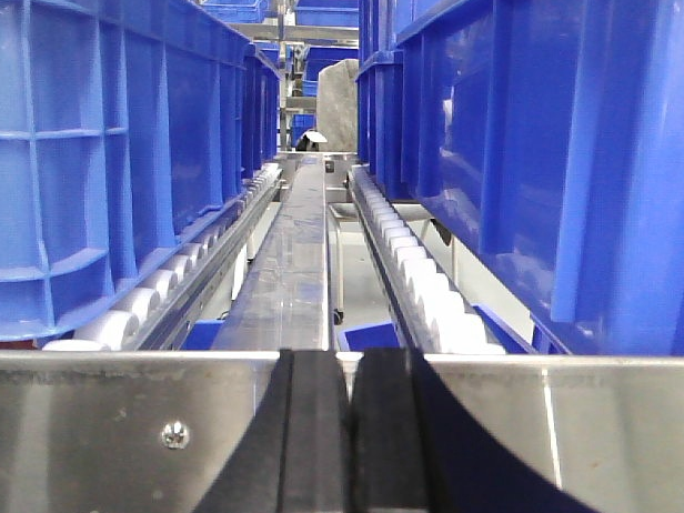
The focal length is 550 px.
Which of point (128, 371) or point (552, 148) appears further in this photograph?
point (552, 148)

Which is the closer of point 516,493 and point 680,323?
point 516,493

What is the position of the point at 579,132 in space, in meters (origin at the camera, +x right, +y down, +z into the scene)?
(0.091, -0.048, 0.208)

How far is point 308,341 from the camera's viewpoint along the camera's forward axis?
27.5 cm

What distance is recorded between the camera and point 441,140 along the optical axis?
1.518ft

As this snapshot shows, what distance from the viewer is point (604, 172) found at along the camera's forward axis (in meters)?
0.20

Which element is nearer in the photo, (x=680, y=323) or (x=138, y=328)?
(x=680, y=323)

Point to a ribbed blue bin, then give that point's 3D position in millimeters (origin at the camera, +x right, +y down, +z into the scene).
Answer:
(103, 154), at (-108, -46, 247)

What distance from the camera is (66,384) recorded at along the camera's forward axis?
0.440 feet

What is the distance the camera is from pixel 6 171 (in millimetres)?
206

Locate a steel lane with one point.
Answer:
[297, 255]

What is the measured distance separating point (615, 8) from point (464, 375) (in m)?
0.14

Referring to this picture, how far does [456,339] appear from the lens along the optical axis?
265mm

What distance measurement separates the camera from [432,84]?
1.566 ft

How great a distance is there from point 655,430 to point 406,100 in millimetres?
475

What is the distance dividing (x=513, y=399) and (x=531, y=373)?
21 mm

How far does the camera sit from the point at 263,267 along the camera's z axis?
1.065 ft

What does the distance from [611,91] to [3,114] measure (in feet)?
0.72

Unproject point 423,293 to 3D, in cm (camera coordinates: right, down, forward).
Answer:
(4.7, 2.1, 31.5)
